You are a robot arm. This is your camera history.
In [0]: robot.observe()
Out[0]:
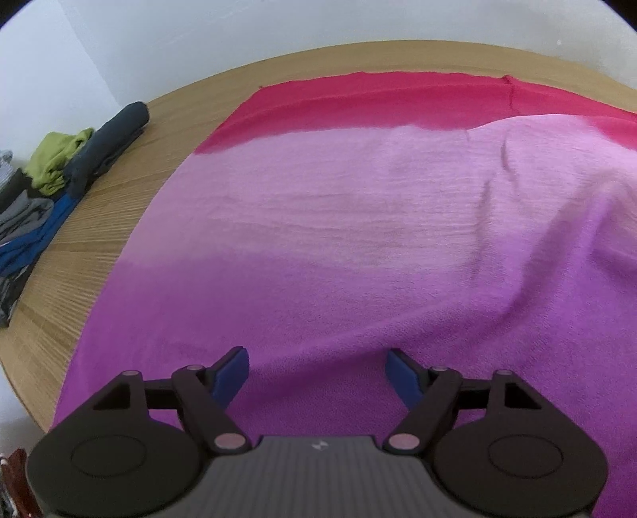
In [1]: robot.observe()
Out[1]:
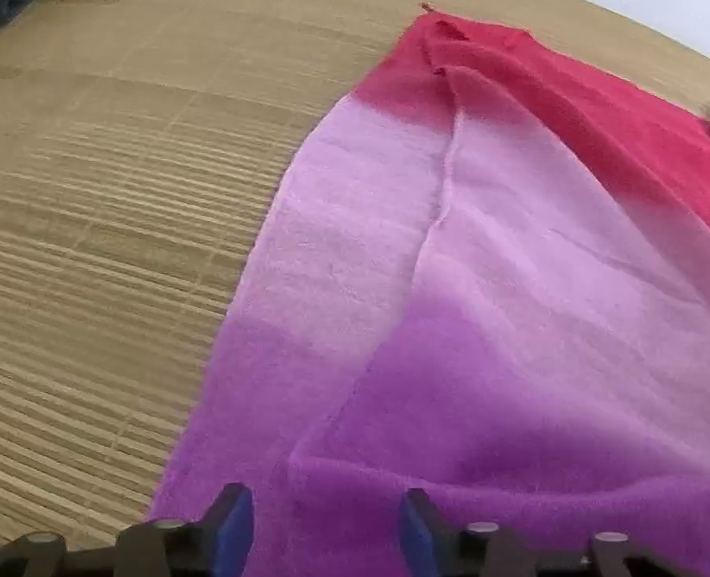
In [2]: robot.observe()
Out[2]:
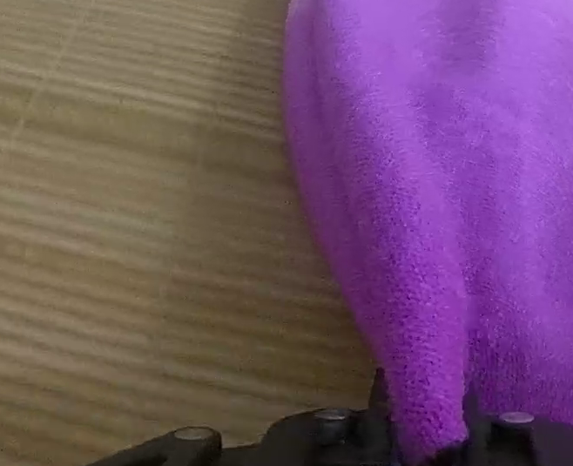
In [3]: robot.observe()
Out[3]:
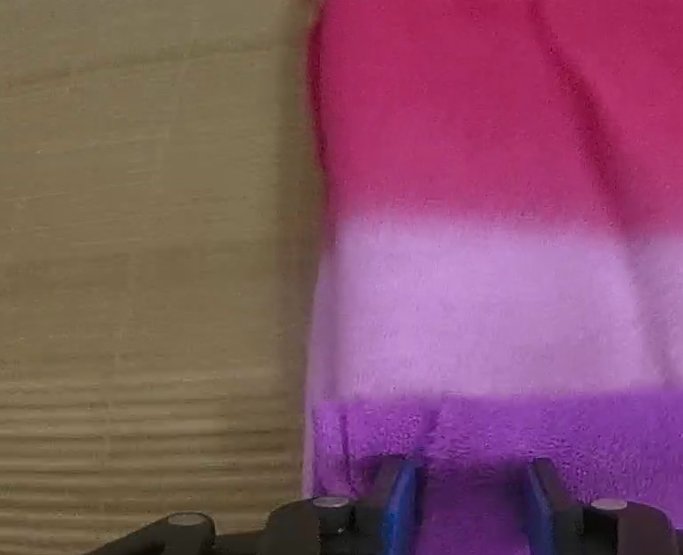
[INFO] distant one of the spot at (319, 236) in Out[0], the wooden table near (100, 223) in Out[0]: the wooden table near (100, 223) in Out[0]
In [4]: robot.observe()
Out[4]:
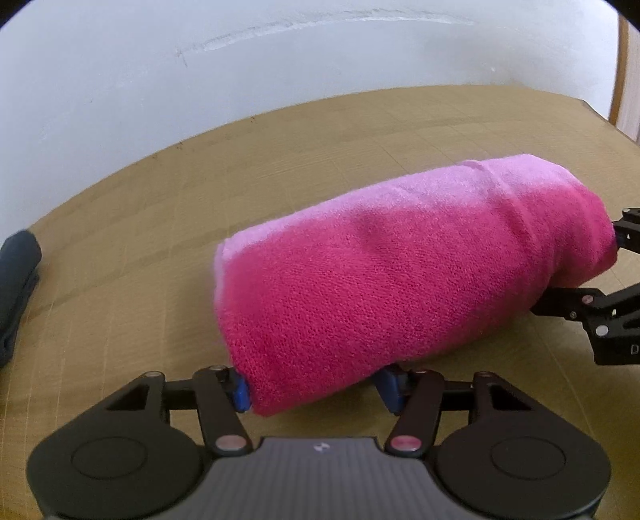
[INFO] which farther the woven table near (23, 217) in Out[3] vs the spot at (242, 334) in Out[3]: the woven table near (23, 217) in Out[3]
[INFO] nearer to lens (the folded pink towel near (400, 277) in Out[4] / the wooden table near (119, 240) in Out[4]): the folded pink towel
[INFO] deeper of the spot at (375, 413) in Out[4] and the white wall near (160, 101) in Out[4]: the white wall near (160, 101) in Out[4]
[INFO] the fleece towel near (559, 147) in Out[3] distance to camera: 23.2 cm
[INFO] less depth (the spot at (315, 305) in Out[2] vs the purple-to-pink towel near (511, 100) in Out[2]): the spot at (315, 305) in Out[2]
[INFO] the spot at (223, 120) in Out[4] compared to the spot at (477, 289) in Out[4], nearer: the spot at (477, 289) in Out[4]
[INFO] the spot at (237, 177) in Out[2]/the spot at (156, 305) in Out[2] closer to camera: the spot at (156, 305) in Out[2]
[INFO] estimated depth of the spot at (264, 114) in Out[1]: 35.5 cm
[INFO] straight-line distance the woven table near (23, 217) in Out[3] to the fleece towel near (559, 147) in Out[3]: 21.4 cm
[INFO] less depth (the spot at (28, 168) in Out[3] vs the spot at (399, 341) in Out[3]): the spot at (399, 341) in Out[3]
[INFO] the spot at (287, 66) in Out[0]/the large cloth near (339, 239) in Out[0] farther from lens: the spot at (287, 66) in Out[0]
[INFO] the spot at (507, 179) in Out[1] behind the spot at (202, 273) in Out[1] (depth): 6.3 cm
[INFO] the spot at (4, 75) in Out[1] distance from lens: 35.3 cm
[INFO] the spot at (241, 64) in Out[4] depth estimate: 40.3 cm
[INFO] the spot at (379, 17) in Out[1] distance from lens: 48.3 cm
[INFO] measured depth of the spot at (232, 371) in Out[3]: 21.0 cm
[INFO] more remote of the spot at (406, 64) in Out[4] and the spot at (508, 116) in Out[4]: the spot at (406, 64) in Out[4]
